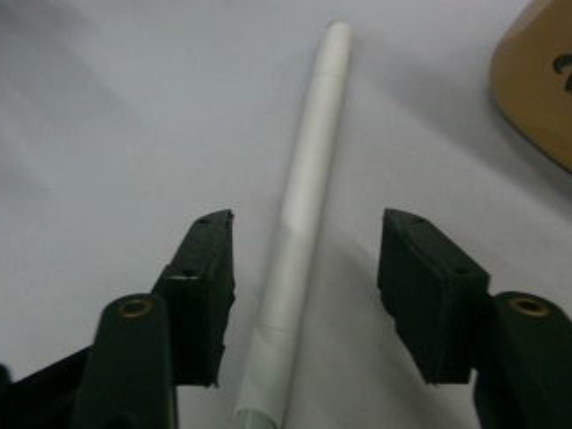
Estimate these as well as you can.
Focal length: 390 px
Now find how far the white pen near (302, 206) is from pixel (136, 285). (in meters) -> 0.059 meters
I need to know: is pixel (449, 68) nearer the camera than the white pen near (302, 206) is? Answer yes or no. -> no
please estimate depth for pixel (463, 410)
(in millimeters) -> 104 millimeters
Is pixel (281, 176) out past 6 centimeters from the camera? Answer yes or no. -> yes
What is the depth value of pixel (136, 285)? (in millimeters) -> 124 millimeters
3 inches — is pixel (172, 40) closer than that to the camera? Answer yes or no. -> no
